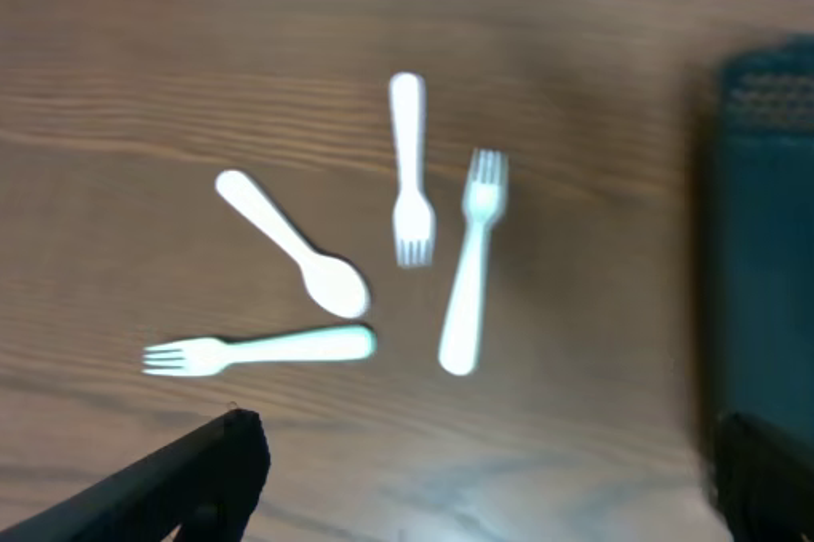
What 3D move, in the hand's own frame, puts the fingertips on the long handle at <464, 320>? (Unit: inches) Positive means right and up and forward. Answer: [-0.5, -5.1, 9.3]
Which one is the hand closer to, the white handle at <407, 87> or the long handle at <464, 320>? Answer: long handle
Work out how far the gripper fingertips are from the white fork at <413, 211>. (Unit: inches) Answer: 12.0
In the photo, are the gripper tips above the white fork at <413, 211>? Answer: no
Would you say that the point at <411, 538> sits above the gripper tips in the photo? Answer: no
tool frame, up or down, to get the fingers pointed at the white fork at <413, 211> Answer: down
